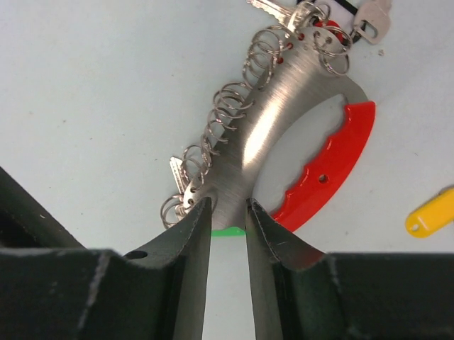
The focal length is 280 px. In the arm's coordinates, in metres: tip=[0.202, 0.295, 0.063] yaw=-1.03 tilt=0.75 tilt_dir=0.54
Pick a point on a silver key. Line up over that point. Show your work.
Silver key: at (374, 12)
Where the gripper would land: (229, 187)
Gap right in the image ≈ 0.094 m
Gap up in the image ≈ 0.113 m
Image right, in the arm's axes = (cos(yaw), sin(yaw)) = (cos(-1.03), sin(-1.03)) = (0.515, -0.857)
Image up, in the arm's axes = (-sin(yaw), cos(yaw)) = (0.857, 0.515)
Move = gap right · image right + gap up · image up = 0.094 · (0.515, -0.857) + 0.113 · (0.857, 0.515) = (0.145, -0.022) m
Goal = tip + move = (0.202, 0.295) + (0.145, -0.022) = (0.347, 0.273) m
Distance to move = √(0.145² + (-0.022)²) = 0.147 m
Lined up before the move (within 0.02 m)? 0.147 ≥ 0.02, so no
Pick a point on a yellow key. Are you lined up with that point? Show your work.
Yellow key: at (435, 214)
Where the gripper would land: (229, 187)
Gap right in the image ≈ 0.148 m
Gap up in the image ≈ -0.022 m
Image right, in the arm's axes = (cos(yaw), sin(yaw)) = (cos(-1.03), sin(-1.03)) = (0.515, -0.857)
Image up, in the arm's axes = (-sin(yaw), cos(yaw)) = (0.857, 0.515)
Move = gap right · image right + gap up · image up = 0.148 · (0.515, -0.857) + (-0.022) · (0.857, 0.515) = (0.057, -0.138) m
Goal = tip + move = (0.202, 0.295) + (0.057, -0.138) = (0.259, 0.157) m
Distance to move = √(0.057² + (-0.138)²) = 0.149 m
Lined up (within 0.02 m)? 0.149 ≥ 0.02, so no
